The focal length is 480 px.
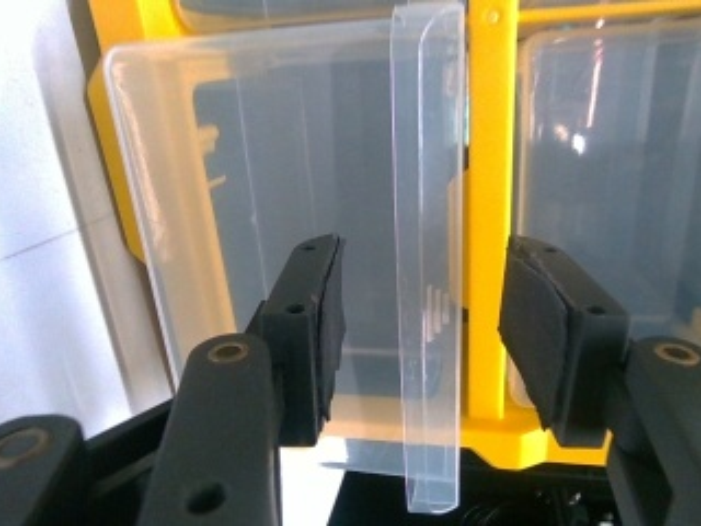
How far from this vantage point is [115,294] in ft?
0.503

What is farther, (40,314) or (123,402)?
(123,402)

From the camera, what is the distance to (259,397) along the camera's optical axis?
6.2 centimetres

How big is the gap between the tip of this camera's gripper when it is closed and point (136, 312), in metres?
0.101

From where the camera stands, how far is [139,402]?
0.164 metres

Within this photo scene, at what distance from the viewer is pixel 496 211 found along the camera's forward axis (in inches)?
4.93

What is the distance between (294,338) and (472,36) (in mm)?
84

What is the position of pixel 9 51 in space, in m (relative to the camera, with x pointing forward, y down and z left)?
(0.120, -0.051, 0.082)

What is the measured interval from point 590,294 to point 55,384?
135mm

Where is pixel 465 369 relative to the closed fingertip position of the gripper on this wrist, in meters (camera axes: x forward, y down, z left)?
(0.040, 0.028, -0.020)

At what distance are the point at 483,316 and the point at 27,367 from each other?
121mm

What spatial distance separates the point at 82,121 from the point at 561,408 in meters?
0.143

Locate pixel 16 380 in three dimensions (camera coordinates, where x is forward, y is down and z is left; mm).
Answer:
(122, 29, 82)

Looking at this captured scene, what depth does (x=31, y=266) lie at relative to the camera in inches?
4.96

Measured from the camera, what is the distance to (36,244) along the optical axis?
0.417 ft

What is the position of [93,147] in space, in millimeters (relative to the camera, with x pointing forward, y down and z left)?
(144, -34, 75)

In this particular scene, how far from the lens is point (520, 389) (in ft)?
0.487

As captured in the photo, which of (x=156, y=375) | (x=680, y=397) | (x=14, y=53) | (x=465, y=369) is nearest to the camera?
(x=680, y=397)

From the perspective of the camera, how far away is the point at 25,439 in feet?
0.187

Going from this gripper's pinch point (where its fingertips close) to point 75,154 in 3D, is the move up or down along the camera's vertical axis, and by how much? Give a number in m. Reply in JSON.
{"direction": "up", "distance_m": 0.037}

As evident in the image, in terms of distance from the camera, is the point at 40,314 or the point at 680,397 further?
the point at 40,314

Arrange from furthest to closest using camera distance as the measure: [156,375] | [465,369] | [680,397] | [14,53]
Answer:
[156,375], [465,369], [14,53], [680,397]

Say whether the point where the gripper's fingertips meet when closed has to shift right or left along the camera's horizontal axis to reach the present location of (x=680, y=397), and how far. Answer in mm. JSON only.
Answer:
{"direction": "right", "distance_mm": 25}

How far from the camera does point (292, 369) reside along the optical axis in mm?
75

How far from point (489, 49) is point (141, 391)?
15.0cm

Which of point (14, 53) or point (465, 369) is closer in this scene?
point (14, 53)

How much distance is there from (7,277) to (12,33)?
5.9cm
